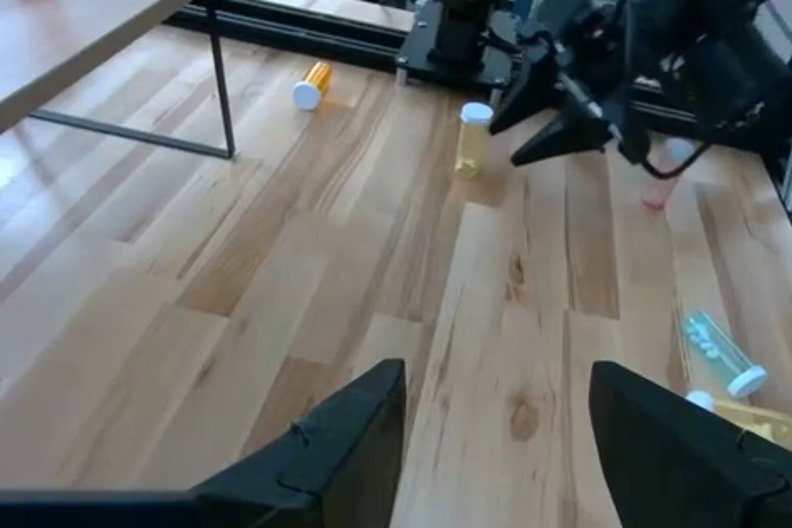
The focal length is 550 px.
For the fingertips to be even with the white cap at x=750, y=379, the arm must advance 21.8cm.
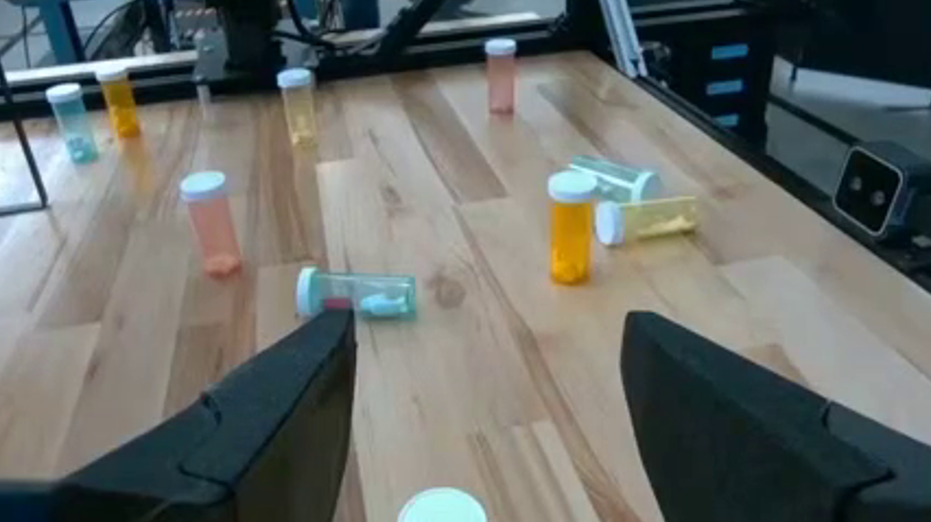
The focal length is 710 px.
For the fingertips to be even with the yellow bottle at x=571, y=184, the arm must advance 26.9cm.
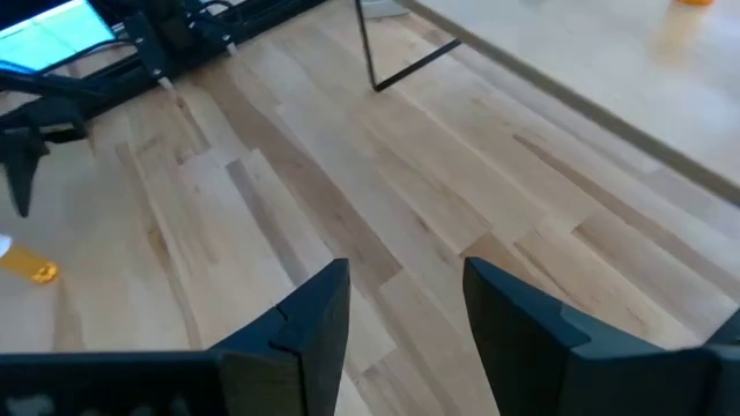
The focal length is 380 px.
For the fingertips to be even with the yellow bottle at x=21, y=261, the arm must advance 21.3cm.
